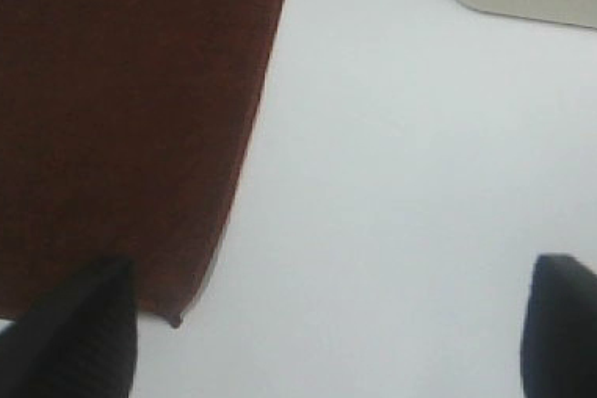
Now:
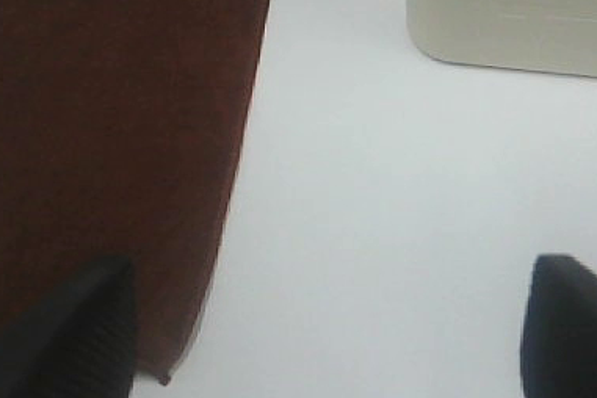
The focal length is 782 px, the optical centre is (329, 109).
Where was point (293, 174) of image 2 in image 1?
[314, 121]
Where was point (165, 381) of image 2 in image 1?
[176, 324]
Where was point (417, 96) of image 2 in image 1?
[447, 45]
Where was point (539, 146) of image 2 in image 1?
[571, 105]
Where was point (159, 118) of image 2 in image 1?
[179, 55]
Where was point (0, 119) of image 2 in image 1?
[18, 49]
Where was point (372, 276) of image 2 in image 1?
[389, 230]
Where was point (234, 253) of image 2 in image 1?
[250, 199]
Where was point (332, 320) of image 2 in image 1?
[347, 273]
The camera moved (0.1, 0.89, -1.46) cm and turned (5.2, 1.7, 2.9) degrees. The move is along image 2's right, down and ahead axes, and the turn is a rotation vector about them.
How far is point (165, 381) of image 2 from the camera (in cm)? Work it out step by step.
In image 1: (176, 324)
Lens distortion: small
Without the rotation = (176, 324) rotated by (-5.2, -1.7, -2.9) degrees = (160, 413)
Disparity in y = 413 - 381 = 32 px
Pixels from centre = 413 - 109 = 304 px
Depth = (focal length * move down - pixels from centre * move ahead) / disparity = (782 * 0.89 - 304 * (-1.46)) / 32 = (695.98 - (-443.84)) / 32 = 1139.82 / 32 = 35.6 cm
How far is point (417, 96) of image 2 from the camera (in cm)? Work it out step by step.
In image 1: (447, 45)
Lens distortion: small
Without the rotation = (447, 45) rotated by (-5.2, -1.7, -2.9) degrees = (421, 111)
Disparity in y = 111 - 96 = 15 px
Pixels from centre = 111 - 109 = 2 px
Depth = (focal length * move down - pixels from centre * move ahead) / disparity = (782 * 0.89 - 2 * (-1.46)) / 15 = (695.98 - (-2.92)) / 15 = 698.9 / 15 = 46.6 cm
